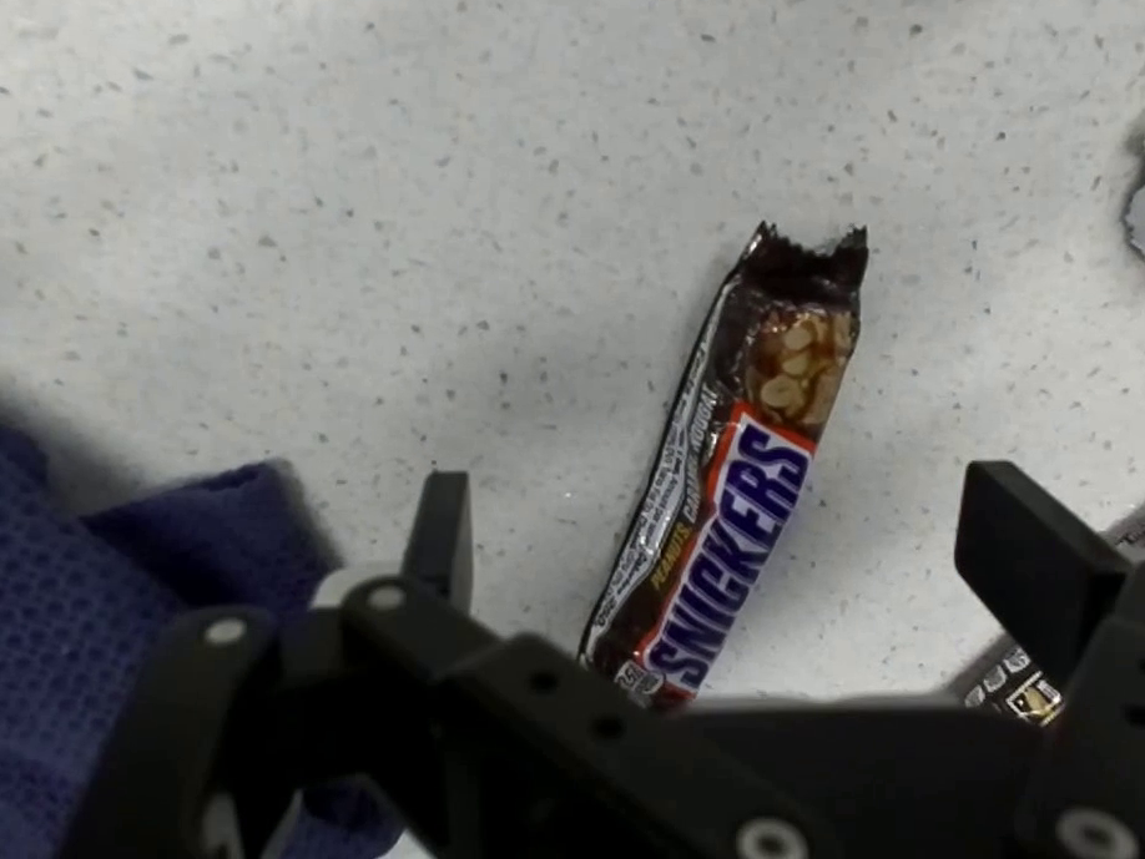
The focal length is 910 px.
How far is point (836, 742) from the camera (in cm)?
9.3
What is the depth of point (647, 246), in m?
0.206
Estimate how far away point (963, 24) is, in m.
0.187
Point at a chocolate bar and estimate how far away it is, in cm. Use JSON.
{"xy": [766, 368], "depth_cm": 19.2}
